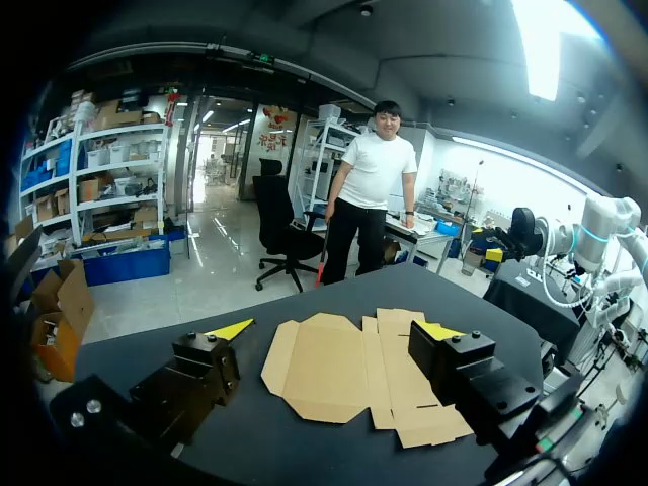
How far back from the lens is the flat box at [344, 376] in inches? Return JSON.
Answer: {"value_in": 13.0}
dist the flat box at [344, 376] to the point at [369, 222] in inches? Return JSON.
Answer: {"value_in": 49.4}
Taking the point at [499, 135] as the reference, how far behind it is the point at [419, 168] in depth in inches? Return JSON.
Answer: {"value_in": 53.7}
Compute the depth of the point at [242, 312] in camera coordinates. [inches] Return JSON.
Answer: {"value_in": 17.1}
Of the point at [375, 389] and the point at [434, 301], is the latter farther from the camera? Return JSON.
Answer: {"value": true}
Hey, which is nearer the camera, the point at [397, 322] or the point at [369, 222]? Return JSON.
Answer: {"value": "point at [397, 322]"}
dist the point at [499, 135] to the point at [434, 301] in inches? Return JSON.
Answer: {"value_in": 171.8}
